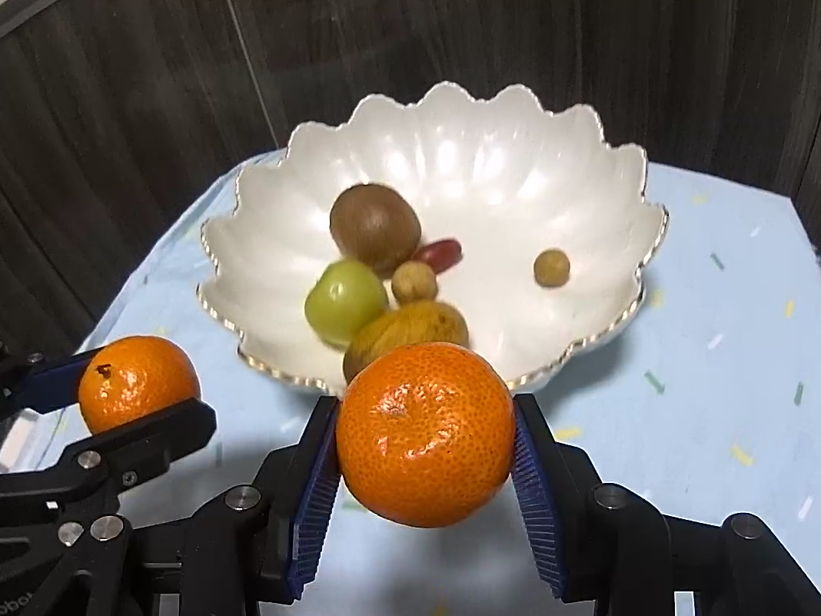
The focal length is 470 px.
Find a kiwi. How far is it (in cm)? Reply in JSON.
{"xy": [372, 223], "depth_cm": 29.0}
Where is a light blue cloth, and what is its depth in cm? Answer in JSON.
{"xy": [722, 404], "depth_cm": 21.7}
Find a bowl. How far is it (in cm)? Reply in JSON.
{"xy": [500, 174], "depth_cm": 35.7}
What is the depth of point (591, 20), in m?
0.539
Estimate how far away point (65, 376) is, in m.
0.135
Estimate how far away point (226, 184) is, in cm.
43.5
